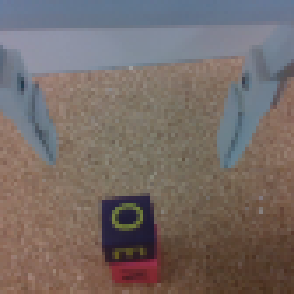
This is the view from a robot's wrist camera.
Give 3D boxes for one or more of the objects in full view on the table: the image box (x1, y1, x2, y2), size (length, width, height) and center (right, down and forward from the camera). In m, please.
red letter block: [108, 256, 158, 284], [0.033, 0.006, 0.036], [-0.010, 0.092, 0.268] m

